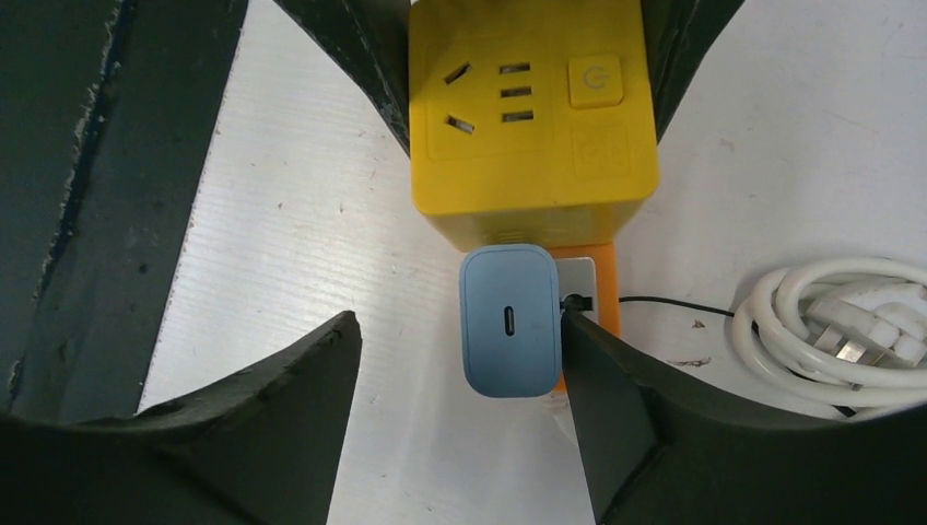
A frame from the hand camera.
Q: I'm about to grab the power button. How wide is it?
A: Approximately 0.5 in
Q: What distance is the power button from the camera at?
A: Approximately 4.4 in
